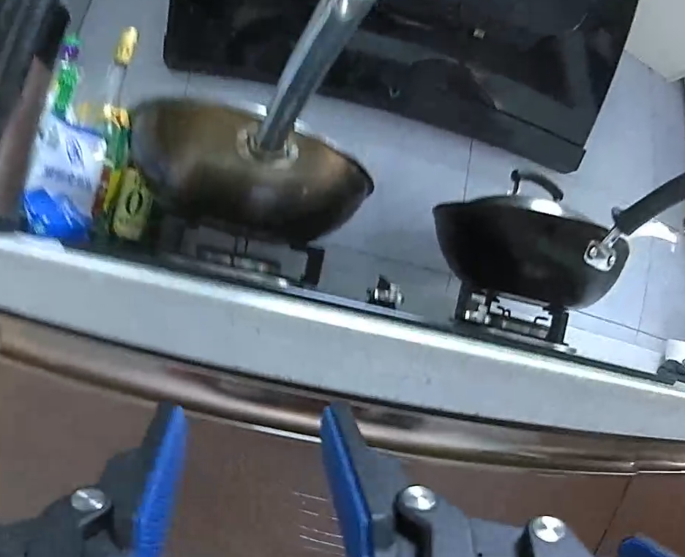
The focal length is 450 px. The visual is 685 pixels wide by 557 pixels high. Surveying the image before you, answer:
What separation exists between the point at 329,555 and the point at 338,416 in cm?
24.5

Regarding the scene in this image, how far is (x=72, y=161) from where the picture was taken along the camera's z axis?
1.560ft

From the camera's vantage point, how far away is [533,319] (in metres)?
0.641

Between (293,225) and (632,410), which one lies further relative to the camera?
(293,225)

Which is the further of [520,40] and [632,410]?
[520,40]

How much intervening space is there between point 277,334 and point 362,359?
0.182 feet

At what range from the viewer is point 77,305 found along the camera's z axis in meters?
0.250

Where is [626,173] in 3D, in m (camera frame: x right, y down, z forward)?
(0.753, -0.269, 0.977)

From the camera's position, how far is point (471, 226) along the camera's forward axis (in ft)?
1.921

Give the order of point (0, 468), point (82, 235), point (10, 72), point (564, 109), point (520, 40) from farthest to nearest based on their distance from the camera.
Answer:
point (564, 109) → point (520, 40) → point (82, 235) → point (10, 72) → point (0, 468)

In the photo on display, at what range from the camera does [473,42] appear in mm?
727

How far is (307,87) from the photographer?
33.6 centimetres

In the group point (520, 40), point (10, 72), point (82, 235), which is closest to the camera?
point (10, 72)

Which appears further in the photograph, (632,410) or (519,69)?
(519,69)

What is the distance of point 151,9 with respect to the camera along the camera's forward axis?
2.578 feet

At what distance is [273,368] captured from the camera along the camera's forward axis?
0.270 m

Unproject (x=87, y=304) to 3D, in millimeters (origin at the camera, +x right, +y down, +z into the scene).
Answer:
(-160, 16, 251)

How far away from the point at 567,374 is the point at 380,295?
0.654ft

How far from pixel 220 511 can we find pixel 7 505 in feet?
0.591

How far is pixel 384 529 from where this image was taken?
0.075 meters

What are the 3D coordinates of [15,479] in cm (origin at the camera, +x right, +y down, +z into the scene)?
(-24.2, 15.5, 24.9)

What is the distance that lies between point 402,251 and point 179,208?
484 mm

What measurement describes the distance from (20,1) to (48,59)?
0.086m
